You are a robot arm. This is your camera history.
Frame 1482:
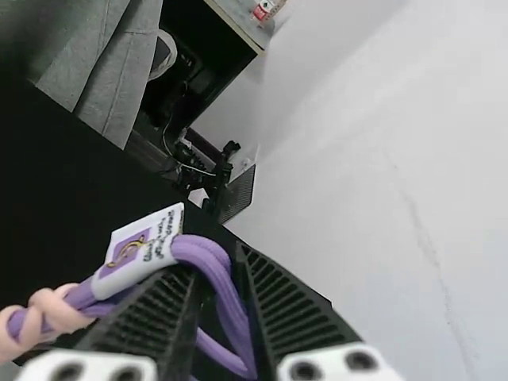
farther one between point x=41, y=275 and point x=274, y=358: point x=41, y=275
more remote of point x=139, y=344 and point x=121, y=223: point x=121, y=223
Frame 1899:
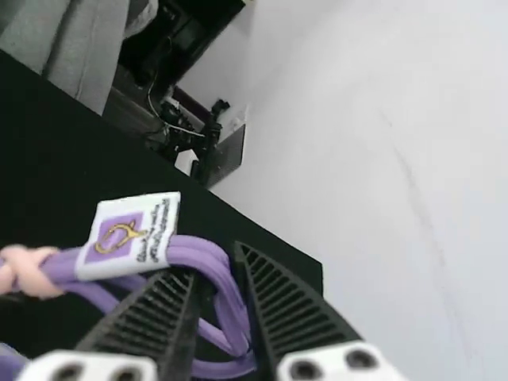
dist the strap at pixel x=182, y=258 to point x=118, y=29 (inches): 23.2
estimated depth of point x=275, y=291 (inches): 3.8
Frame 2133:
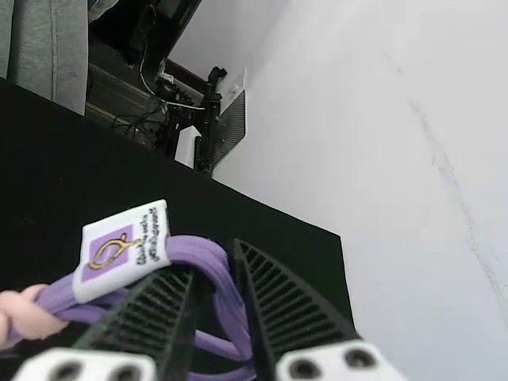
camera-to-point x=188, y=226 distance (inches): 18.6
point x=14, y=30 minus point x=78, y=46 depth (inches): -2.9
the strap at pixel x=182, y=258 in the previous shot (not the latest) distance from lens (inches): 4.3
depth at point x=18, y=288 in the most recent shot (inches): 12.8
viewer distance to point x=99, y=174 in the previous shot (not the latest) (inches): 17.9
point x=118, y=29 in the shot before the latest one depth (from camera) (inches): 23.0
